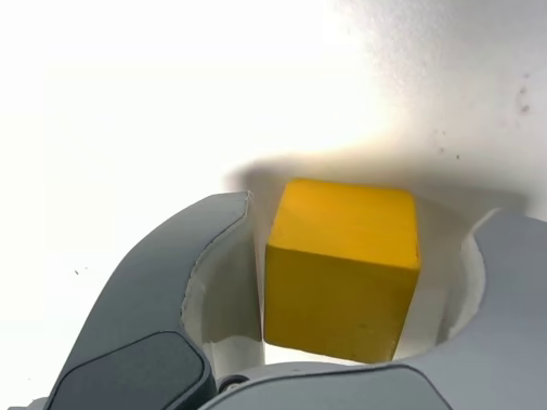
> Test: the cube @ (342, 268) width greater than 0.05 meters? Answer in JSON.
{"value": false}
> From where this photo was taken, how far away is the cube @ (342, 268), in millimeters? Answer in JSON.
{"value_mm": 110}
